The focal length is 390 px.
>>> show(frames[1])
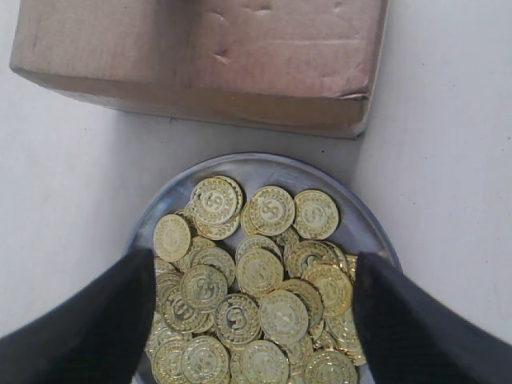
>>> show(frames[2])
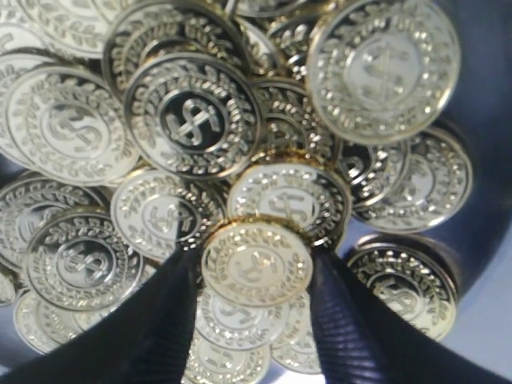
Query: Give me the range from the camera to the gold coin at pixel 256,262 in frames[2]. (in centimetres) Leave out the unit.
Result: 11.5
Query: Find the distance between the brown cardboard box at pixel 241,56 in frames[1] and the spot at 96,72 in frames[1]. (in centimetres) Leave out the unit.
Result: 7.9
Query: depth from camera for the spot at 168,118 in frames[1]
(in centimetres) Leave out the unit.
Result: 31.3
